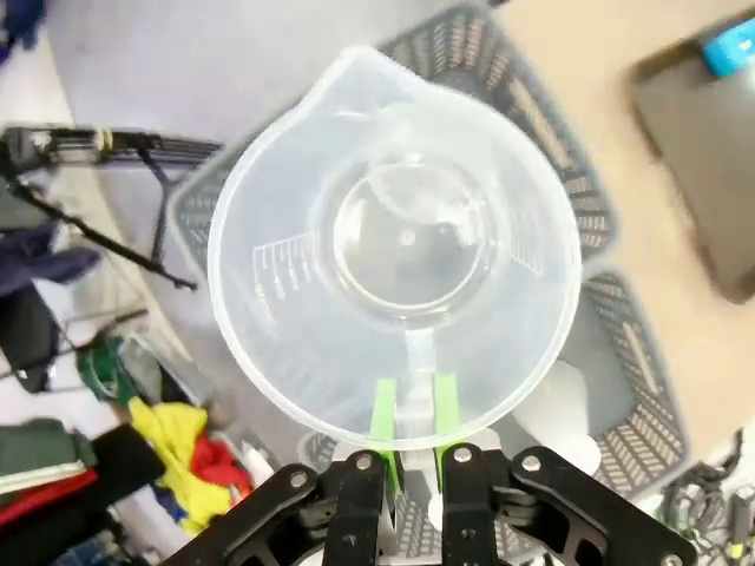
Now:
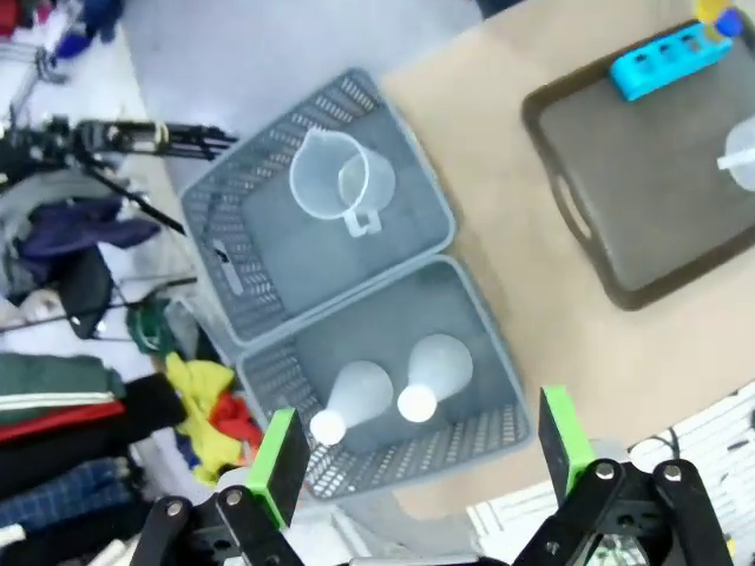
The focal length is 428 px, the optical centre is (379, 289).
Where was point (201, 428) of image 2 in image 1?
[182, 479]
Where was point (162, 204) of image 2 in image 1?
[102, 227]
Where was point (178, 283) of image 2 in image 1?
[128, 318]
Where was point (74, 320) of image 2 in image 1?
[21, 374]
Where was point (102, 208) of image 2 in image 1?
[34, 238]
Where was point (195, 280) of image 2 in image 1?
[145, 311]
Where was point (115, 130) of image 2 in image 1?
[46, 138]
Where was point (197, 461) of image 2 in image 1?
[183, 514]
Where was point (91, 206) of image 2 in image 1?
[22, 237]
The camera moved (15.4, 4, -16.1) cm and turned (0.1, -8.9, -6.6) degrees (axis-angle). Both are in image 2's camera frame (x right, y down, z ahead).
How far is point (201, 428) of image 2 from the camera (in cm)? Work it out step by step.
Match in image 1: (182, 479)
Lens distortion: too large to triangulate
Depth by eye ≈ 152.8 cm
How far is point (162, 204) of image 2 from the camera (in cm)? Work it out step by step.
Match in image 1: (102, 227)
Lens distortion: too large to triangulate
Depth by eye ≈ 180.5 cm
